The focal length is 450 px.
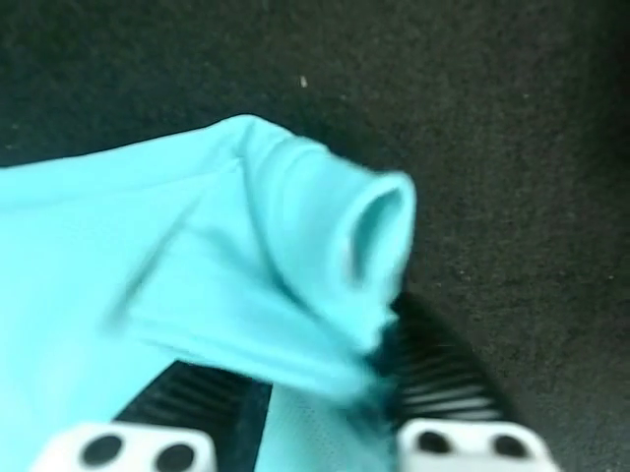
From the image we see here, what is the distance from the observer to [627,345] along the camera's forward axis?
128 mm
